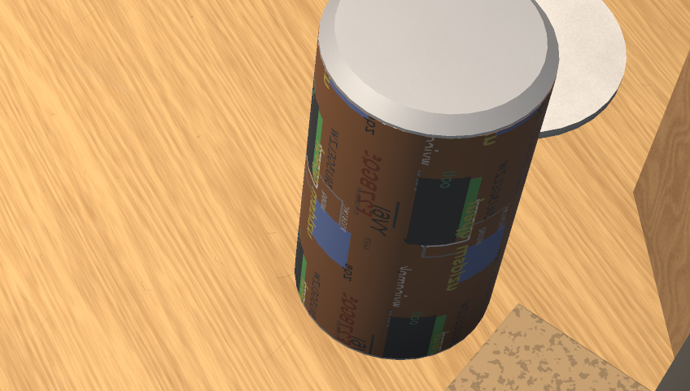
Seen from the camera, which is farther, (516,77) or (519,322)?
(519,322)

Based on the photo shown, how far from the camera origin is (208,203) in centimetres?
51.3

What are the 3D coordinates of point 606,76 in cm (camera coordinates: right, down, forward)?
(9.8, -4.4, 55.9)

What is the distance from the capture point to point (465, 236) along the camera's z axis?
16.82 inches

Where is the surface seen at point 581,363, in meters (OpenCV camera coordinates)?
(0.073, 0.052, 0.461)

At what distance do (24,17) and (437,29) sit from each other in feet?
0.697

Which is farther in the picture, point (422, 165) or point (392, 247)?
point (392, 247)

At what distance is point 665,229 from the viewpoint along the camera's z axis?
1.632 ft

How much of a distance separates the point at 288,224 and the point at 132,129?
0.068 meters

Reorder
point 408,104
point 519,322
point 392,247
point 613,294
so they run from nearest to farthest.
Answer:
point 408,104
point 392,247
point 519,322
point 613,294

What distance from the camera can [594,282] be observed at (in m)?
0.507

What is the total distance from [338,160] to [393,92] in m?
0.034

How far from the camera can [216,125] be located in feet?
1.752

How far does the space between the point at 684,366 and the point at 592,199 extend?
36.1 cm

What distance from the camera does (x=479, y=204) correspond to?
1.365 feet

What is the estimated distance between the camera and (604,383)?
45.8 centimetres

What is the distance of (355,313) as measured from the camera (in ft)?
1.514

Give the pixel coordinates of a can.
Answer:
(417,165)
